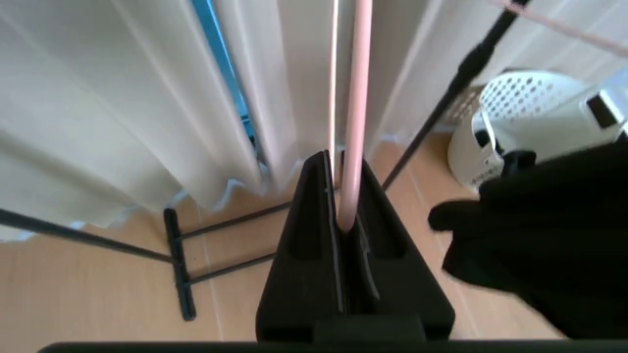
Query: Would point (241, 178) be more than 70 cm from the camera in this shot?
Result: Yep.
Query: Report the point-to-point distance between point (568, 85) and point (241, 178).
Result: Roughly 112.2 cm.
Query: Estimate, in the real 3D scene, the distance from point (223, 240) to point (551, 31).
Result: Roughly 116.1 cm.
